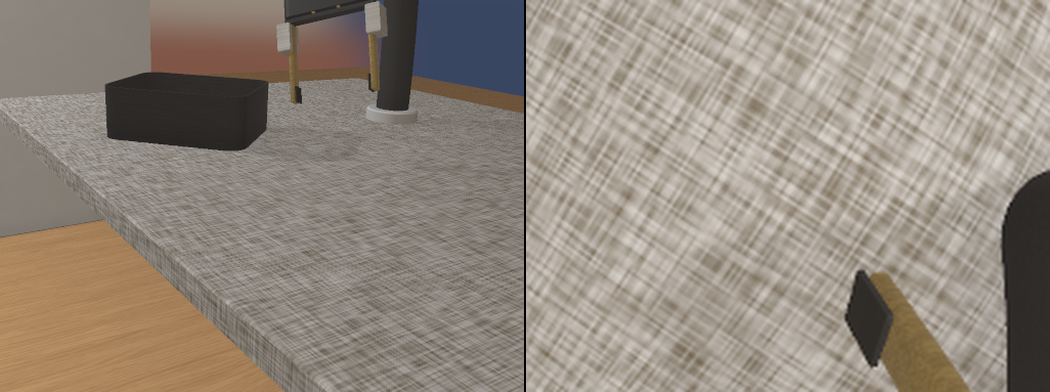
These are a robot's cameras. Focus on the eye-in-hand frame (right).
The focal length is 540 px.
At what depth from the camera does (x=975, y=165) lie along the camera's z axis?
215mm

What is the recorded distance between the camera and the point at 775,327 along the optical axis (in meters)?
0.22

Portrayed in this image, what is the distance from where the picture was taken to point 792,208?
215mm

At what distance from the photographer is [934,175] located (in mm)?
215

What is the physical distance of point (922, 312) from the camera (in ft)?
0.72

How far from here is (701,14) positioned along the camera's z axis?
20.5 cm

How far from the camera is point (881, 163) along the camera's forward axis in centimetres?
21.4

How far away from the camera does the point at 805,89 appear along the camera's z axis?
0.21 metres
